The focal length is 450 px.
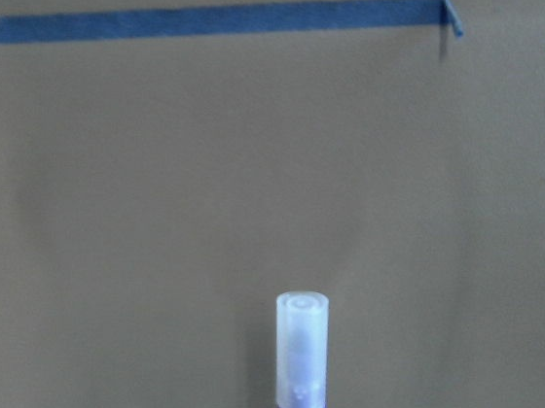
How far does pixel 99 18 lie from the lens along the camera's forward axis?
0.554 feet

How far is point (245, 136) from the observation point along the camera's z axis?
17.9cm

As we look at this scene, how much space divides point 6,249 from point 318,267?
131mm

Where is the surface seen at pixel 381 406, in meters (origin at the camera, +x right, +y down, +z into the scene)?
(0.048, 0.090, 0.199)

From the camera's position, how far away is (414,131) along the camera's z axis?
18.0 cm

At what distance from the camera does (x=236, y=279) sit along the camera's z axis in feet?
0.622

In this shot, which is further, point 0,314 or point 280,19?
point 0,314

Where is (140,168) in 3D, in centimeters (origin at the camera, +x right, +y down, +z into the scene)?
(-5.3, -1.4, 18.0)

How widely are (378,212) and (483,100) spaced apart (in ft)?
0.194

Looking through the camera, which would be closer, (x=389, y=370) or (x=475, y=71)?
(x=475, y=71)

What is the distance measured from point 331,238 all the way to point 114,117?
100 mm

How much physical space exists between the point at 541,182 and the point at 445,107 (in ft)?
0.166

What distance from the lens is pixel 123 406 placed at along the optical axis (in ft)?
0.653

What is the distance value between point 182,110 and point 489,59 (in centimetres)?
12.0

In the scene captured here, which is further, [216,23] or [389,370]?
[389,370]

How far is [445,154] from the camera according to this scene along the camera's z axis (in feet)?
0.595

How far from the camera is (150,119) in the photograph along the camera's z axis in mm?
177

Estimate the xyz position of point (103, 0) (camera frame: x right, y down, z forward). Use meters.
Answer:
(-0.063, -0.077, 0.168)

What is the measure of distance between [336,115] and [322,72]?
0.056ft

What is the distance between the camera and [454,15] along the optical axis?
170 mm

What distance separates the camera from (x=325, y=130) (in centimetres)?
17.9
